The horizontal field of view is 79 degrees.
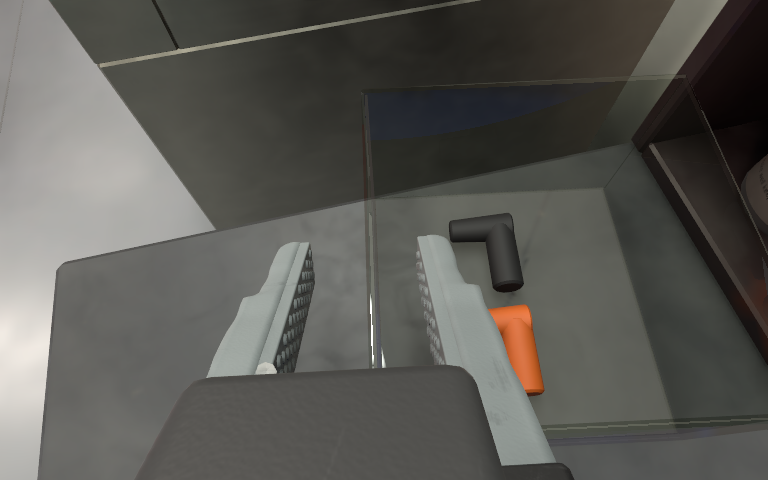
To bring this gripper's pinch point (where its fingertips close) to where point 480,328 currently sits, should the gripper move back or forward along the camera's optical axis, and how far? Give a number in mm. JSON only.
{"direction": "back", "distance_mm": 59}

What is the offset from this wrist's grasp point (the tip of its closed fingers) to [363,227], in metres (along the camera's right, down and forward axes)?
(-0.007, -0.015, 0.138)

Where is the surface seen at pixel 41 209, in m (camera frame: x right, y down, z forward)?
(-0.969, -0.086, 1.320)

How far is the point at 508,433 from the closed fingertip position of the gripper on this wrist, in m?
0.10

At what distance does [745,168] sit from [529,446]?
1.048ft

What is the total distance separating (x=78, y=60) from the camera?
5.207ft

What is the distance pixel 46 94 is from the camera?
4.984 feet

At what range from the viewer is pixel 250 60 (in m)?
0.61

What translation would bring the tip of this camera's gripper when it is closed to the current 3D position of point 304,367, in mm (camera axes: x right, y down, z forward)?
(-39, 66, 98)

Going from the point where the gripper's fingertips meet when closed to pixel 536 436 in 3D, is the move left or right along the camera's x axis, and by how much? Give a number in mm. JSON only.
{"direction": "right", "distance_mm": 33}

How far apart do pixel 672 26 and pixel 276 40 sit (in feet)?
2.67

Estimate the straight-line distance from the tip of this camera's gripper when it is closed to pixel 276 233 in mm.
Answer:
152

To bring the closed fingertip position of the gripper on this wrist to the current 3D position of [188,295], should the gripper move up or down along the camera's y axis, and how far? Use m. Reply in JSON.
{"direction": "down", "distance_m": 0.027}

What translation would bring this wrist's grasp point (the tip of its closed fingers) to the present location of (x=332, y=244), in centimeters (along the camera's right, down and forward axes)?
(-2.6, -0.4, 13.3)

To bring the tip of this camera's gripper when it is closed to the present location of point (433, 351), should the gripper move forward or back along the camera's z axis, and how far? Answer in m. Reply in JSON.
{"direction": "back", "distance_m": 0.049}

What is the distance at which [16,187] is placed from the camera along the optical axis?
135.6cm

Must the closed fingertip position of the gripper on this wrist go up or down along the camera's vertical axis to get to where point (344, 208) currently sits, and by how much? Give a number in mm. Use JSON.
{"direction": "up", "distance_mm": 28}

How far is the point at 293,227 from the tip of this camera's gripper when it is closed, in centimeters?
15.0

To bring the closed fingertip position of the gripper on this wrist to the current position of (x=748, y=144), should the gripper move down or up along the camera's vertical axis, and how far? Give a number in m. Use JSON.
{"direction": "up", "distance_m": 0.071}

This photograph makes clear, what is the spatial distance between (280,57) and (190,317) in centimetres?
43.9
